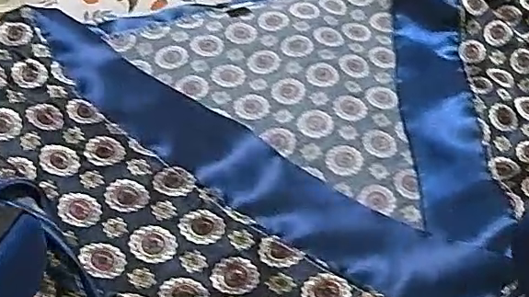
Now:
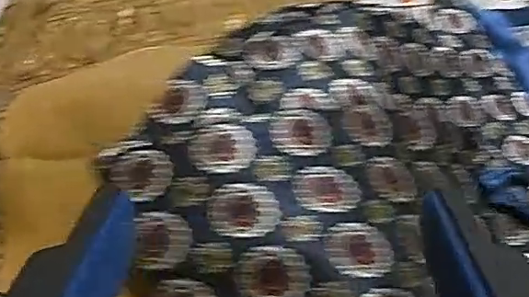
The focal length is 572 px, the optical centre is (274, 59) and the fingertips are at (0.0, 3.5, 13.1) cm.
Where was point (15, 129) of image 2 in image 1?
out of view
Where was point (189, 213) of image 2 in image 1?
out of view
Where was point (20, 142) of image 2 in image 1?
out of view
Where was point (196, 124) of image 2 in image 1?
out of view
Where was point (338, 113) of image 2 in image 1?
out of view
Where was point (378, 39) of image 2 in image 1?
out of view
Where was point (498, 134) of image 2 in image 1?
[34, 145]
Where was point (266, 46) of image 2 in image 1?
out of view
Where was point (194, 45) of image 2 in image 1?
out of view
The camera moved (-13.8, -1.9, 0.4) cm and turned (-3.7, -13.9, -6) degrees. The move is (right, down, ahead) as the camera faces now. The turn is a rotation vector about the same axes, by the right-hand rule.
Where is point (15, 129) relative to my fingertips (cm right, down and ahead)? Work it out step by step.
Match in image 1: out of view, so can't triangulate
Estimated depth ≈ 17.6 cm
Right of the camera ≈ -8.7 cm
Down from the camera ≈ 2.3 cm
From the fingertips = (right, down, depth) - fingertips = (-8.7, 2.3, 17.6) - (0.0, 3.5, 13.1) = (-8.7, -1.2, 4.5) cm
Is that point where the fingertips would close? no
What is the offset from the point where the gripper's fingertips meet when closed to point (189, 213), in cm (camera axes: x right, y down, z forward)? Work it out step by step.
Match in image 1: out of view, so can't triangulate
Estimated depth ≈ 13.8 cm
Right of the camera ≈ -2.1 cm
Down from the camera ≈ 3.9 cm
From the fingertips = (right, down, depth) - fingertips = (-2.1, 3.9, 13.8) - (0.0, 3.5, 13.1) = (-2.1, 0.4, 0.7) cm
Is that point where the fingertips would close? maybe
